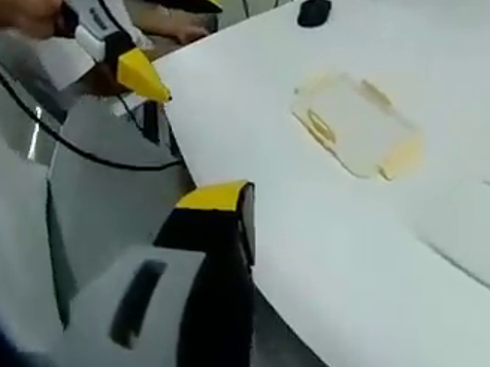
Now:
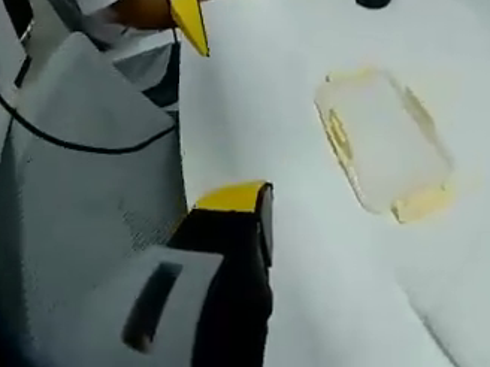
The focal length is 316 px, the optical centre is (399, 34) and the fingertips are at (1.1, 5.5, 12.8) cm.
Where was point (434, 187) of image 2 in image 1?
[405, 148]
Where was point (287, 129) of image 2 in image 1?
[274, 136]
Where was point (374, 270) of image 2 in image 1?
[379, 221]
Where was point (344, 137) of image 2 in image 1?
[326, 127]
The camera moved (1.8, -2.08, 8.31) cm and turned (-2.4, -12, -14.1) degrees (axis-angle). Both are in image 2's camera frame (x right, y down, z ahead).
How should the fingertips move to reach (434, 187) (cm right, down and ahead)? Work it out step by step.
In image 1: (405, 148)
Lens distortion: too large to triangulate
Depth by eye ≈ 29.1 cm
Right of the camera ≈ 3.5 cm
Down from the camera ≈ 15.4 cm
Offset = (right, down, depth) - fingertips = (3.5, 15.4, 29.1) - (1.1, 5.5, 12.8) = (2.4, 9.9, 16.3) cm
Is that point where the fingertips would close? no
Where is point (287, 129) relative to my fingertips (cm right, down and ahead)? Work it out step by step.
In image 1: (274, 136)
Lens distortion: too large to triangulate
Depth by eye ≈ 32.2 cm
Right of the camera ≈ -12.3 cm
Down from the camera ≈ 10.5 cm
Offset = (right, down, depth) - fingertips = (-12.3, 10.5, 32.2) - (1.1, 5.5, 12.8) = (-13.4, 5.0, 19.4) cm
Is that point where the fingertips would close? no
